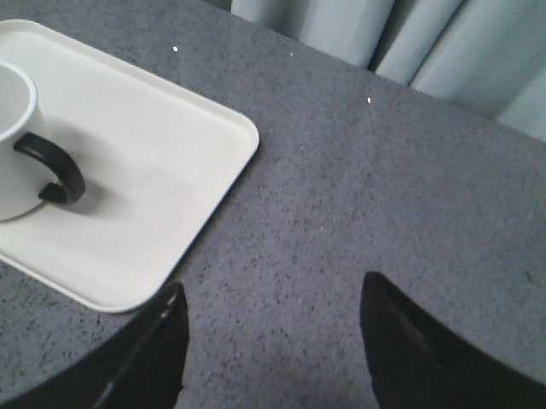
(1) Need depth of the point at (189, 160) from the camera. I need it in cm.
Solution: 37.7 centimeters
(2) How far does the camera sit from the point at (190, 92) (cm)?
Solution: 40.9 centimeters
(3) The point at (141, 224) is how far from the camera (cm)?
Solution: 33.3 centimeters
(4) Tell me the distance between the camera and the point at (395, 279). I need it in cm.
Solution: 33.9 centimeters
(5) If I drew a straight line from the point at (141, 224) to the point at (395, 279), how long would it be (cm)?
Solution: 20.8 centimeters
